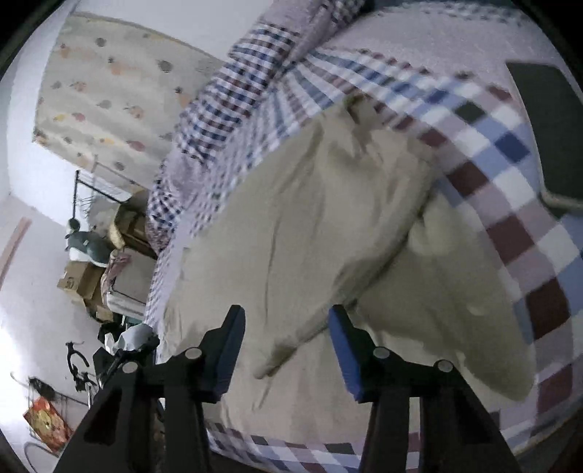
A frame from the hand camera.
Checking: how far is the point located at [266, 368] from my camera right now? Roughly is fine.
It's 7 inches away.
The surface at [435, 225] vs the surface at [341, 126]: is the first one farther from the camera? Reply YES or NO.
NO
What distance separates the surface at [254, 90] from the camera? Roughly is fine.
Close to 26 inches.
